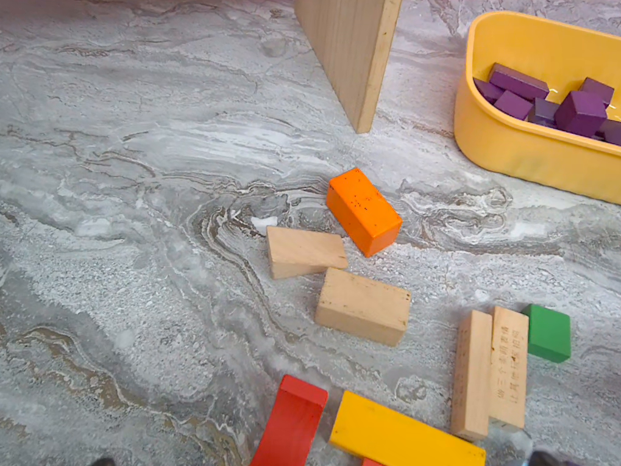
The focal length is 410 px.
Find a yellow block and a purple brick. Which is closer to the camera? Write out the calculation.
Yellow block: at (375, 433), depth: about 24.4 cm
Purple brick: at (505, 77), depth: about 42.7 cm
Compare the depths: 24.4 < 42.7
Closer: yellow block
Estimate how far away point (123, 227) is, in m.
0.316
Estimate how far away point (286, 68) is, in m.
0.436
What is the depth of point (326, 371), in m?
0.276
